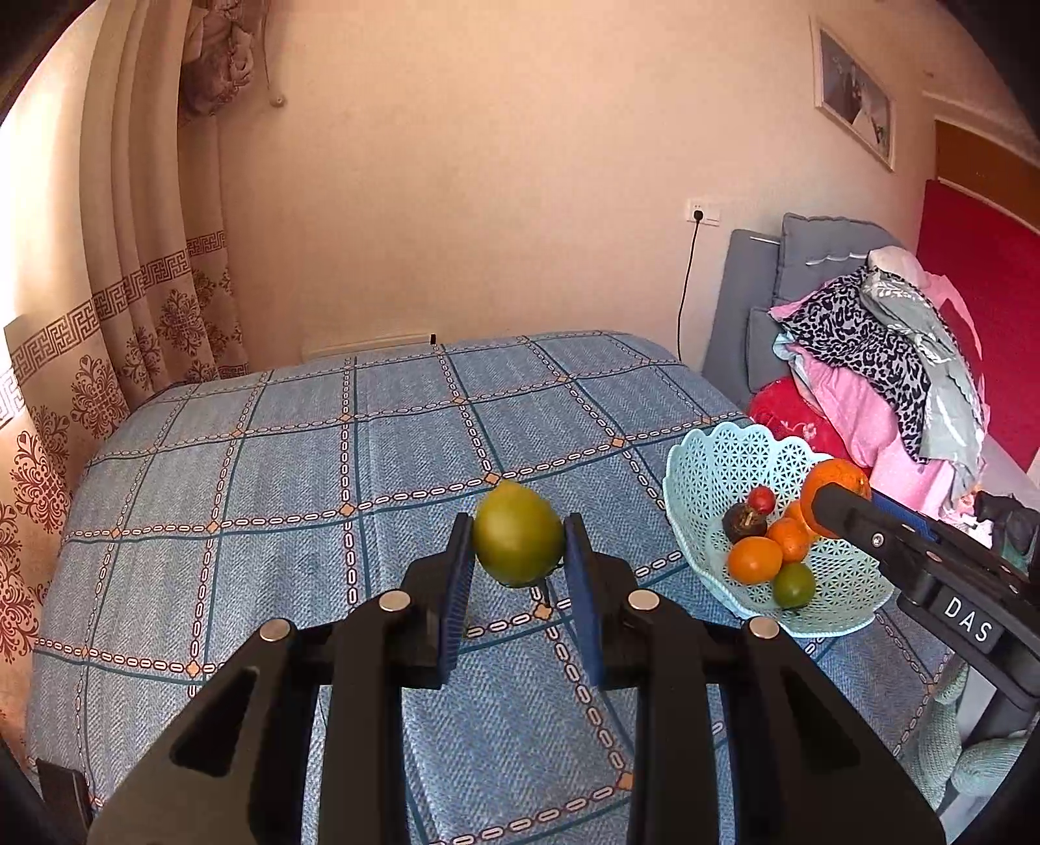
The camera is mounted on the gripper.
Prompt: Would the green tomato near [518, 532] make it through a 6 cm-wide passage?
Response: Yes

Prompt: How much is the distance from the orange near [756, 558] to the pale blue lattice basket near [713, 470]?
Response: ~10.4 cm

